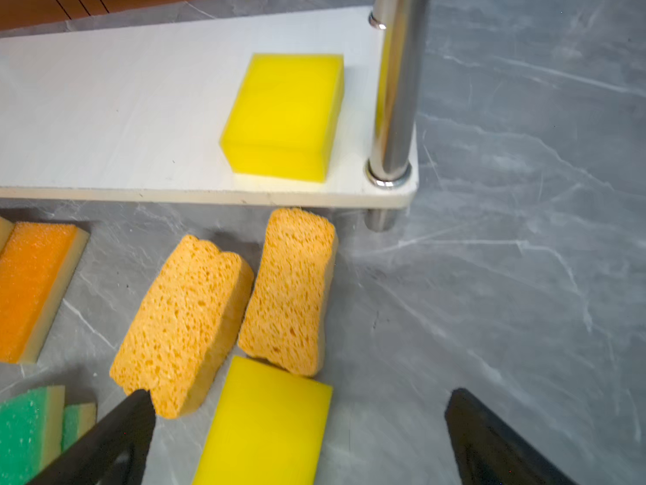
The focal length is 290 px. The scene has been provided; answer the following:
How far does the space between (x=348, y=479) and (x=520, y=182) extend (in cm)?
25.7

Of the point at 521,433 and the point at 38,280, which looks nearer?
the point at 521,433

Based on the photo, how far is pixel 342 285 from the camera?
0.785 feet

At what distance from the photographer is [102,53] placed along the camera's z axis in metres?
0.29

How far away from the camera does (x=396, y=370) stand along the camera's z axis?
21.3 cm

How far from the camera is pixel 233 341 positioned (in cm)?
22.4

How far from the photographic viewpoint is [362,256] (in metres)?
0.25

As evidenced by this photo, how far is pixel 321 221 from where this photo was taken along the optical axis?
228mm

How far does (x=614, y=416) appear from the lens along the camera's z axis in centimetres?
19.6

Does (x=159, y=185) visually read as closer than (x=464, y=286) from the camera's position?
Yes

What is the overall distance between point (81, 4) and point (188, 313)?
0.58m

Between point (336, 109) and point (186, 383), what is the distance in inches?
8.01

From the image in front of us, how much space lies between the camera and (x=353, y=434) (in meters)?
0.20

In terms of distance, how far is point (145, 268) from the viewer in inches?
10.19

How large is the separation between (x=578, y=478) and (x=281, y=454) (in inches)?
6.91

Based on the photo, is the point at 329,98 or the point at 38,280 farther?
the point at 38,280

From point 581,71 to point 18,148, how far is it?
0.54m

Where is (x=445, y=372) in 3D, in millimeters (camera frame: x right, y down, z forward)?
(84, 84, 211)

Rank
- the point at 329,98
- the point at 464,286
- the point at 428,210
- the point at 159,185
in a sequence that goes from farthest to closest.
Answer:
1. the point at 428,210
2. the point at 464,286
3. the point at 159,185
4. the point at 329,98

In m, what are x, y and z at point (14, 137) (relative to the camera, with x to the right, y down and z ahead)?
(-0.287, -0.091, 0.249)

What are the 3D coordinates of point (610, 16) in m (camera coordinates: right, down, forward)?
(0.313, -0.232, 0.337)

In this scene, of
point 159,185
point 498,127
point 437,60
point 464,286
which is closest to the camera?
point 159,185

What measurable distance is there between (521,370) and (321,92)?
0.22 metres
